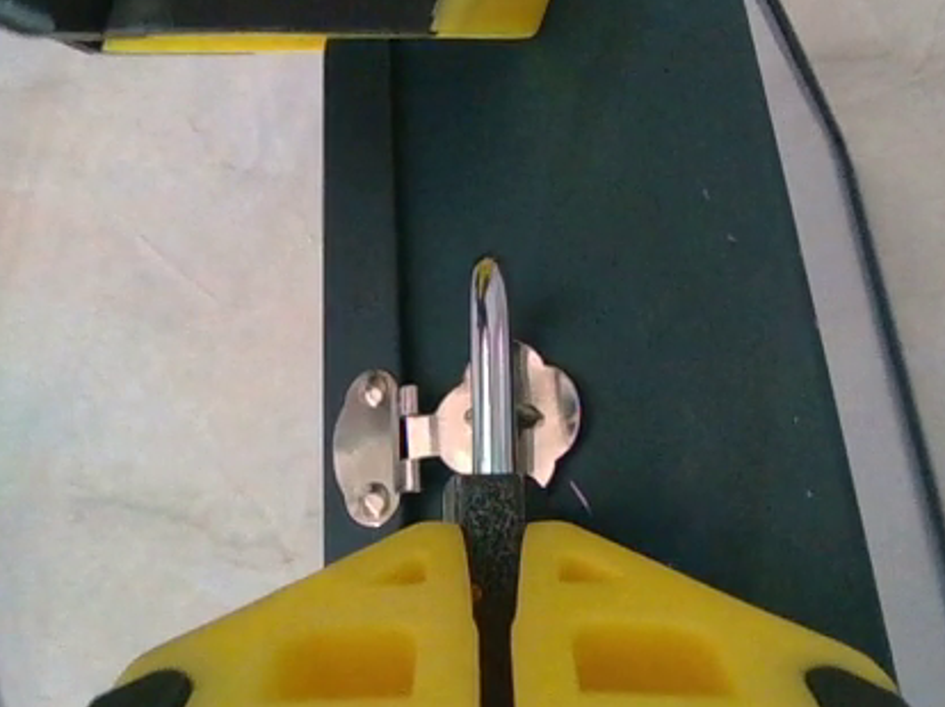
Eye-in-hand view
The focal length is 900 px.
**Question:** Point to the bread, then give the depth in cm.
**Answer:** can't see any bread

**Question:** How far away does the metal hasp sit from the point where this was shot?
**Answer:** 12.7 centimeters

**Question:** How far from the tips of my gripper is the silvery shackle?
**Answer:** 2.4 centimeters

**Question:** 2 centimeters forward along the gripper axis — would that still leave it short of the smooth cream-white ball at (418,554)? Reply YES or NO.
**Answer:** no smooth cream-white ball visible

